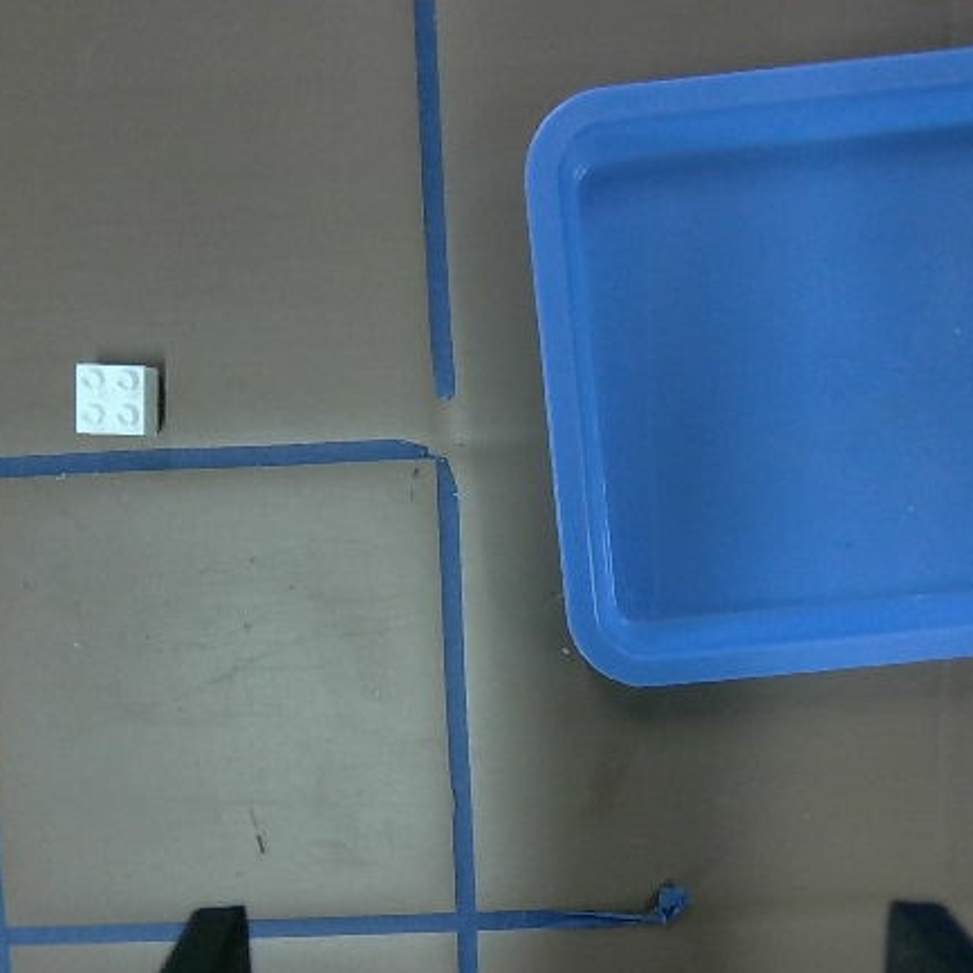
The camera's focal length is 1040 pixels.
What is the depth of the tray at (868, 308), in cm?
45.8
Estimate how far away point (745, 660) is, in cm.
47.9
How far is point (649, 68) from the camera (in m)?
0.476
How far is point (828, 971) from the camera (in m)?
0.527
